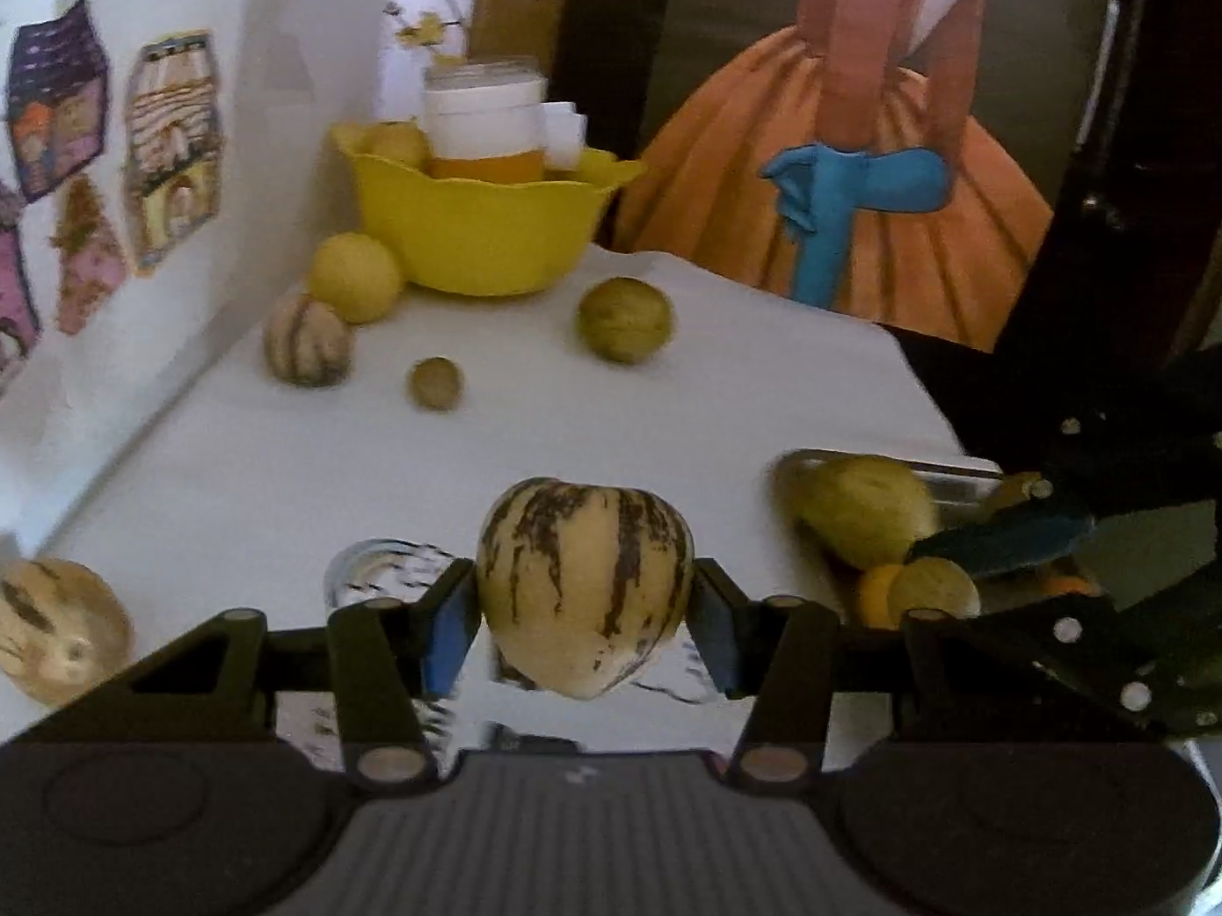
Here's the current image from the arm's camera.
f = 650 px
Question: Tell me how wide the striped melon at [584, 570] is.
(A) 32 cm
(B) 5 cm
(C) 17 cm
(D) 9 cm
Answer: (B)

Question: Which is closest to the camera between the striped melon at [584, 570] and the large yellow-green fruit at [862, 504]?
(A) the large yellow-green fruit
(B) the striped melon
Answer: (B)

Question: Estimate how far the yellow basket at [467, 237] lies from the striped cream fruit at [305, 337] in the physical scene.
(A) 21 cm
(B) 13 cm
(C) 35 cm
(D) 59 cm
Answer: (B)

